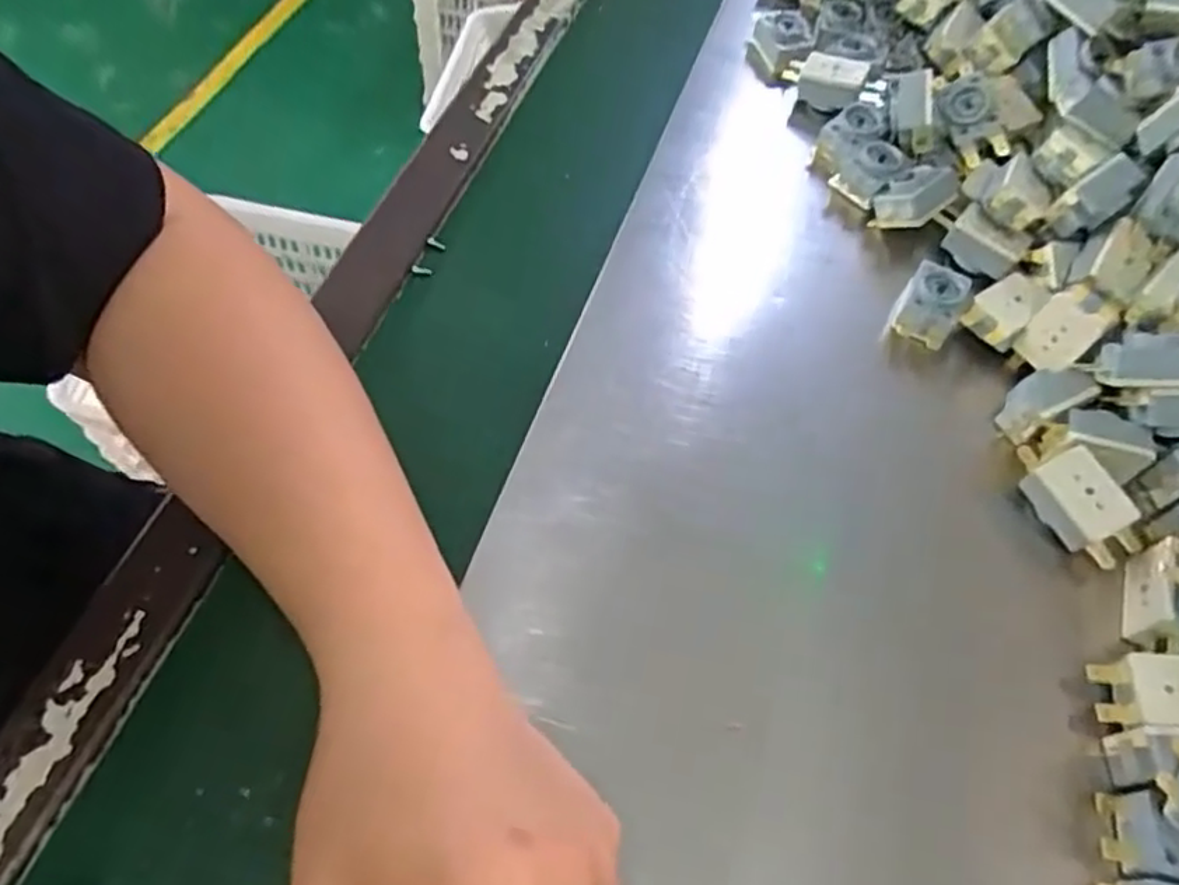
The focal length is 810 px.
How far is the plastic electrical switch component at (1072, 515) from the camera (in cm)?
34.6
